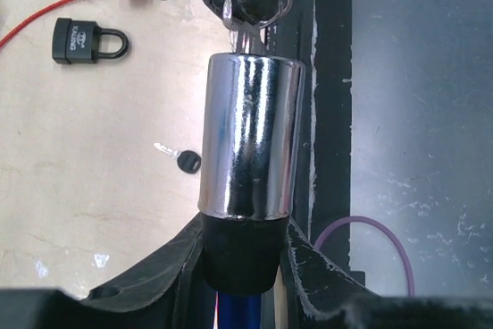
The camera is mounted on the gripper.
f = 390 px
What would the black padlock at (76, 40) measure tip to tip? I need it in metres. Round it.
About 0.09 m.
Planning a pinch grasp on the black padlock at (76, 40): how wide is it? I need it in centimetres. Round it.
Somewhere near 5 cm.
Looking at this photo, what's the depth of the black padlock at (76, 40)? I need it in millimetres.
Around 473 mm.
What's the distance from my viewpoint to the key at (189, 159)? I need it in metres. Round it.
That's 0.47 m.
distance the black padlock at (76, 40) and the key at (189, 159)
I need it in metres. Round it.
Roughly 0.20 m in a straight line.
